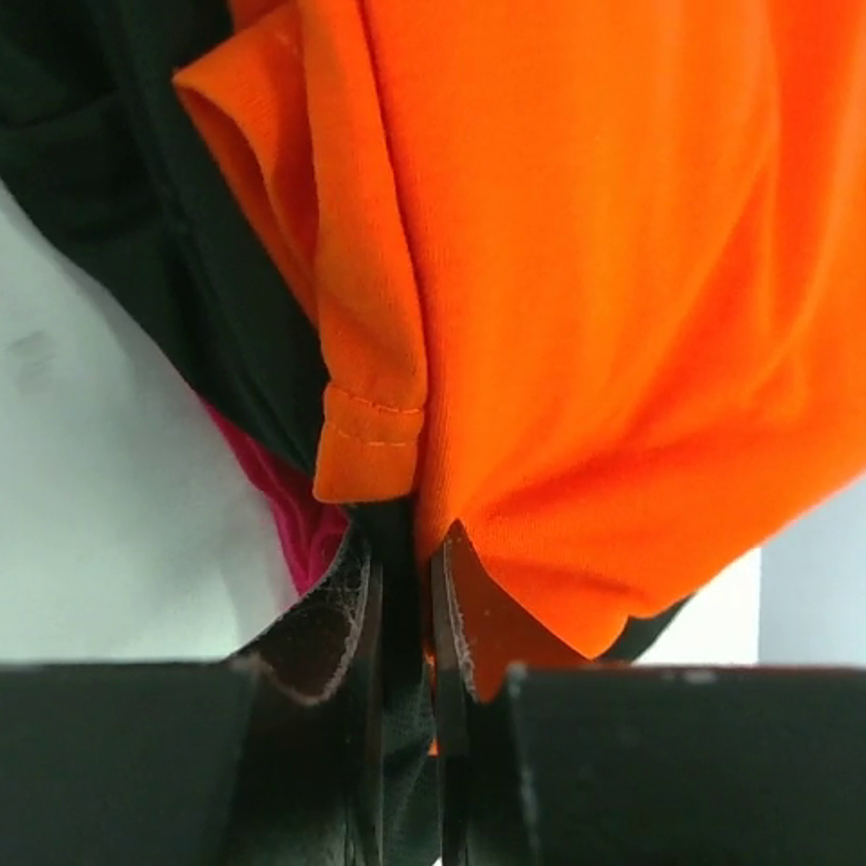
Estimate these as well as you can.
<question>With 4.4 cm more along my pointing direction, would I still be short of the orange shirt located at (x=448, y=181)?</question>
<answer>No</answer>
<question>Exercise: find the lateral displacement from the fingertips to the cloth located at (x=311, y=527).</question>
<answer>Left: 2.1 cm</answer>
<question>What's the sideways correction so the jaws line up with the orange shirt located at (x=448, y=181)?</question>
<answer>Right: 0.7 cm</answer>
